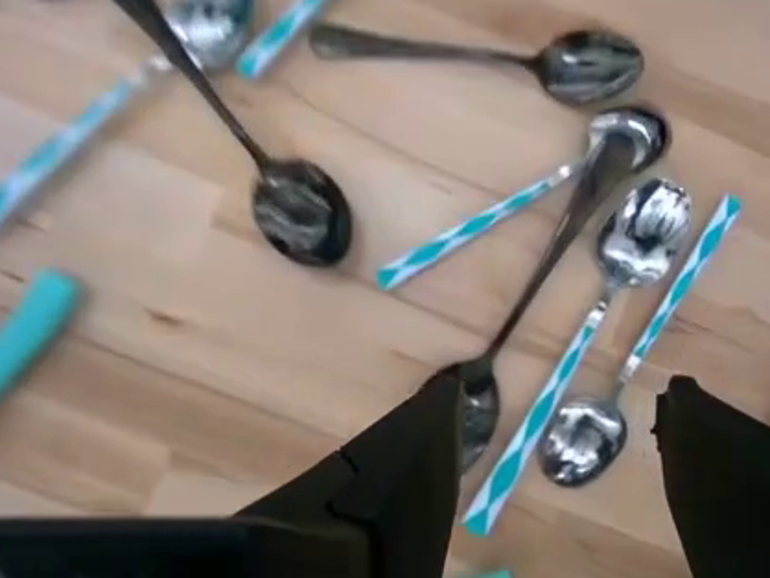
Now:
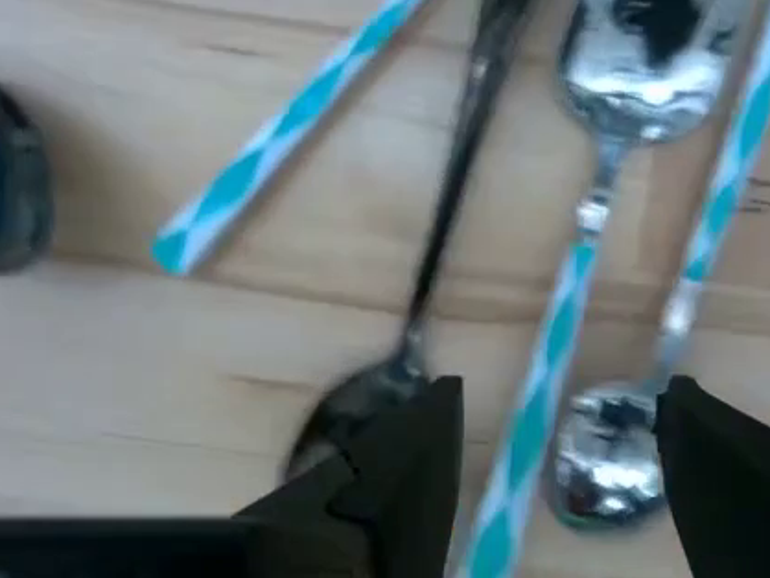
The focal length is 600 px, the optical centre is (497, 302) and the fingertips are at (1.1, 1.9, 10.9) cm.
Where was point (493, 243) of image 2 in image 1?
[544, 316]
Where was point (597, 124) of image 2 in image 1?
[610, 271]
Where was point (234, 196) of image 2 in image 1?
[427, 258]
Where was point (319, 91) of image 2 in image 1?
[482, 220]
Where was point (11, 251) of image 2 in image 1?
[326, 259]
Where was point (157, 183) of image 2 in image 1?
[385, 241]
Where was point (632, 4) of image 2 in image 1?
[636, 226]
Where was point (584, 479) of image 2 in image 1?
[556, 453]
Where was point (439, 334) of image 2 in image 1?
[506, 354]
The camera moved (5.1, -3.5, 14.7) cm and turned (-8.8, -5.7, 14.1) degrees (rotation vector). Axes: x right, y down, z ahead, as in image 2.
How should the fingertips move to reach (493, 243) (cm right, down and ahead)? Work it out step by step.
In image 1: (544, 316)
Lens distortion: small
Corrected for the turn = (544, 316) rotated by (8.8, 5.7, -14.1) degrees = (596, 204)
Parallax in x = 596 - 493 = 103 px
Pixels from centre = 596 - 497 = 99 px
Depth = (focal length * move right - pixels from centre * move ahead) / parallax = (600 * 5.1 - 99 * 14.7) / 103 = (3060 - 1455.3) / 103 = 1604.7 / 103 = 15.6 cm
Right of the camera = (x - centre x) * depth / focal length = (493 - 497) * 15.6 / 600 = -0.1 cm
Down from the camera = (y - centre y) * depth / focal length = (243 - 302) * 15.6 / 600 = -1.5 cm
Offset = (right, down, depth) - fingertips = (-0.1, -1.5, 15.6) - (1.1, 1.9, 10.9) = (-1.2, -3.4, 4.7) cm
Would the fingertips close on that exact spot? no
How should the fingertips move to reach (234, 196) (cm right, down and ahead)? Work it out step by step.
In image 1: (427, 258)
Lens distortion: small
Corrected for the turn = (427, 258) rotated by (8.8, 5.7, -14.1) degrees = (466, 177)
Parallax in x = 466 - 234 = 232 px
Pixels from centre = 466 - 497 = -31 px
Depth = (focal length * move right - pixels from centre * move ahead) / parallax = (600 * 5.1 - (-31) * 14.7) / 232 = (3060 - (-455.7)) / 232 = 3515.7 / 232 = 15.2 cm
Right of the camera = (x - centre x) * depth / focal length = (234 - 497) * 15.2 / 600 = -6.7 cm
Down from the camera = (y - centre y) * depth / focal length = (196 - 302) * 15.2 / 600 = -2.7 cm
Offset = (right, down, depth) - fingertips = (-6.7, -2.7, 15.2) - (1.1, 1.9, 10.9) = (-7.8, -4.6, 4.3) cm
Would the fingertips close on that exact spot? no
